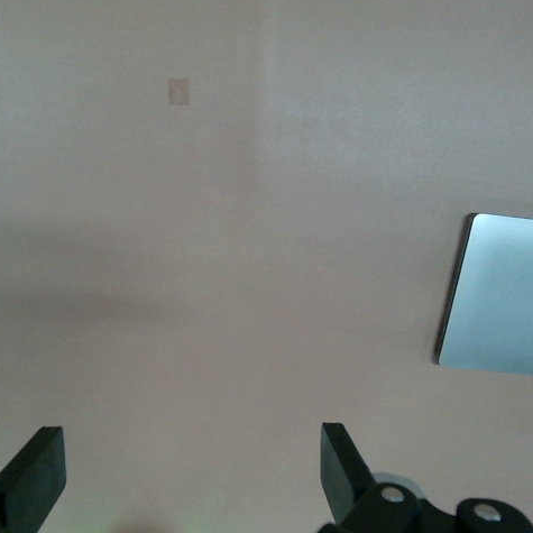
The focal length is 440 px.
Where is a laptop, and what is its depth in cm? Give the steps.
Location: (512, 319)
Edges: (506, 372), (521, 218)
Size in the image = sqrt((521 - 506)**2 + (372 - 218)**2) = 155 px
Physical size ~ 21.1 cm
Distance from the camera = focal length * physical size / size in the image = 440 * 21.1 / 155 = 59.9 cm
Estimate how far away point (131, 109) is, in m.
0.515
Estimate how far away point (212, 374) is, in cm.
59.3
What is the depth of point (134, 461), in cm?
62.3
